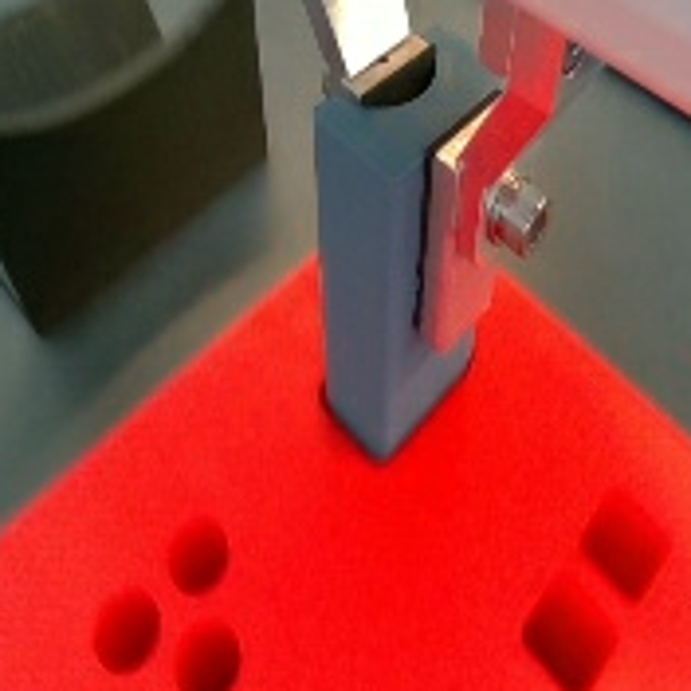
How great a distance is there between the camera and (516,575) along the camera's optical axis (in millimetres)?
145

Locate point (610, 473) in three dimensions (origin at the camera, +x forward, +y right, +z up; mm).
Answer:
(159, 71, -25)

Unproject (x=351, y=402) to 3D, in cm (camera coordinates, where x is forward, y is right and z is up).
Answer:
(16.0, 0.2, -1.1)

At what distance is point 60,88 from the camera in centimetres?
30.1

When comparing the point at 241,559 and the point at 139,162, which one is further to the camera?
the point at 139,162

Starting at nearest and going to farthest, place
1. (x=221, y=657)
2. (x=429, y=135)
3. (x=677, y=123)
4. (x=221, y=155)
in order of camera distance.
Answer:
(x=429, y=135) < (x=221, y=657) < (x=221, y=155) < (x=677, y=123)

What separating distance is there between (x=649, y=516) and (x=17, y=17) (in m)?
0.299

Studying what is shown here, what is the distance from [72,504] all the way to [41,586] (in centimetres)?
1.7

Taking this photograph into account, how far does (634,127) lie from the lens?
311 mm

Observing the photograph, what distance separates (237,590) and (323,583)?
2.0 centimetres

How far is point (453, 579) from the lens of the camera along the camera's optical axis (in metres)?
0.145

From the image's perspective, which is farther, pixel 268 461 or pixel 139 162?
pixel 139 162

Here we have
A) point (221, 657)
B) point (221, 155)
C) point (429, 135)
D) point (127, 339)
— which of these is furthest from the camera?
point (221, 155)

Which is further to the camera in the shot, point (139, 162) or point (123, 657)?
point (139, 162)

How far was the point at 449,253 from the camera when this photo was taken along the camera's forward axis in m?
0.126

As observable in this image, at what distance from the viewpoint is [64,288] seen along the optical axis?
246 millimetres

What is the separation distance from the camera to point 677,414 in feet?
0.746

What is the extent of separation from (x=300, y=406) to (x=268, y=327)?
0.024m

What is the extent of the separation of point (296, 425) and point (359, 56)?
73 mm

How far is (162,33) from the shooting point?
1.148 ft

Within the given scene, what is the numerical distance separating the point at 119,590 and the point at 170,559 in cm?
1.3

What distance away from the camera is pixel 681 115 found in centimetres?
31.6

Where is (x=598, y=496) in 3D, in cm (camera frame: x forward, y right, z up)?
(15.6, 6.6, -3.0)
